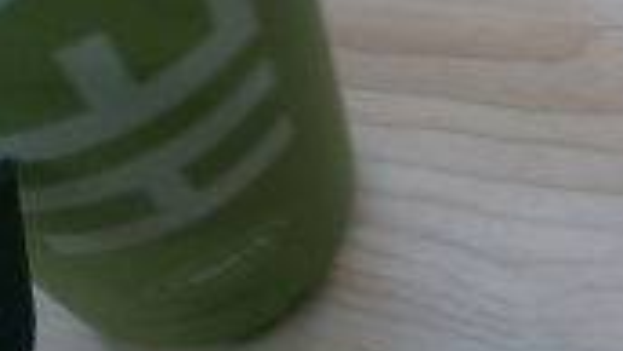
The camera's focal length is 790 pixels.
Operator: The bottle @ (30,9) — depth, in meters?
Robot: 0.087 meters.
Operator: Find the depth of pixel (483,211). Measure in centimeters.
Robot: Approximately 16.9 centimeters.
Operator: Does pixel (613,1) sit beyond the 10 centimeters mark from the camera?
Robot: Yes
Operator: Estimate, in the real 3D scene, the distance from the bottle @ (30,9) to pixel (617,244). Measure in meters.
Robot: The distance is about 0.123 meters.
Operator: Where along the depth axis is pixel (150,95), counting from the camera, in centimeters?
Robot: The depth is 10.4 centimeters.
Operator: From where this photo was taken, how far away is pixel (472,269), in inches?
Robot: Close to 6.4 inches.
